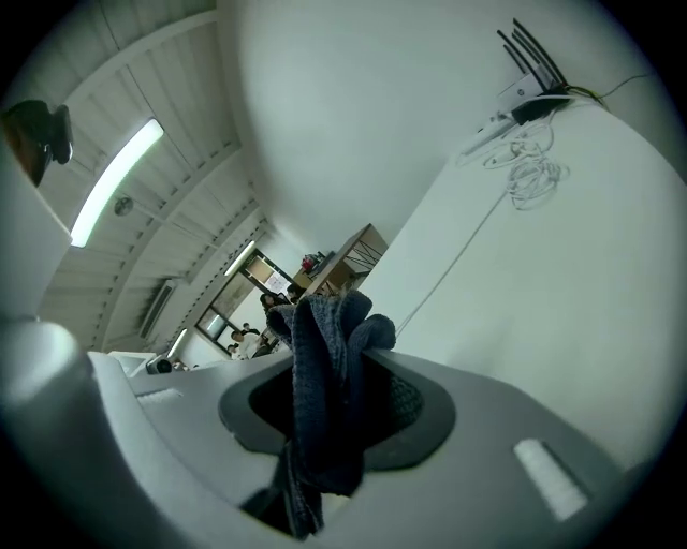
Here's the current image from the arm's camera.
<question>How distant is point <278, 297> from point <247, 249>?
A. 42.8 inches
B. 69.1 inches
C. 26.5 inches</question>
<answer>B.</answer>
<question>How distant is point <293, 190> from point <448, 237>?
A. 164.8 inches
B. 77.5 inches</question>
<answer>B.</answer>
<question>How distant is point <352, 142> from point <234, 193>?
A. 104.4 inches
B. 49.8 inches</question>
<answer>A.</answer>
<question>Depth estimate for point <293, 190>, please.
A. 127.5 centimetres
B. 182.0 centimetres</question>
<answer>B.</answer>
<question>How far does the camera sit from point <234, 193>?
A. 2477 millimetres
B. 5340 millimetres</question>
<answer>A.</answer>
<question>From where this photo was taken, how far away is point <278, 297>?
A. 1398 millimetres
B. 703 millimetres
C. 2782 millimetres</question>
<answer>C.</answer>
